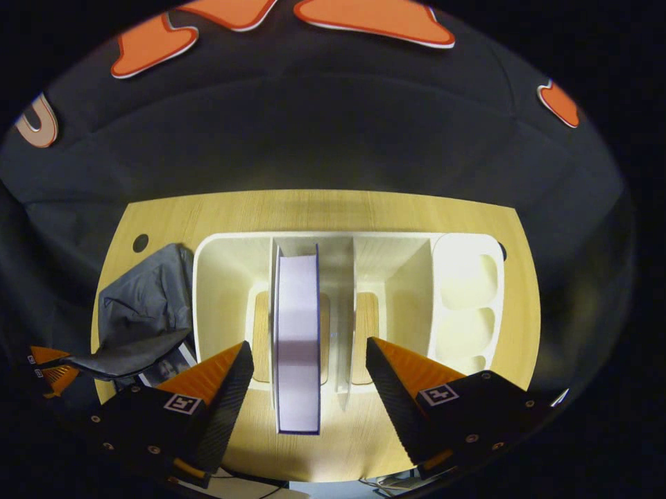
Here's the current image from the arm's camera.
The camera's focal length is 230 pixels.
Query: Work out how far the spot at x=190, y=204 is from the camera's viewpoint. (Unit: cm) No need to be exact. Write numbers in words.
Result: Forty-five centimetres.
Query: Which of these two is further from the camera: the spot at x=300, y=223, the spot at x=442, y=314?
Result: The spot at x=300, y=223.
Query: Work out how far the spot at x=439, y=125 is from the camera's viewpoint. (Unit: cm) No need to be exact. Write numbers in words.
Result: Twenty-three centimetres.
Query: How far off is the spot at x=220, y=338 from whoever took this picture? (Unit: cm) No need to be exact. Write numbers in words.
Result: Twenty-five centimetres.
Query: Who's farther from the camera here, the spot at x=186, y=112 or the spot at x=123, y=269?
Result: The spot at x=123, y=269.
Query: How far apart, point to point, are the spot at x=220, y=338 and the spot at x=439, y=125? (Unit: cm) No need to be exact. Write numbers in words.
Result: Forty-four centimetres.
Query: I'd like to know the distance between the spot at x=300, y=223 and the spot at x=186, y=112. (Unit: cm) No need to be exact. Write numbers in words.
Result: Thirty-one centimetres.
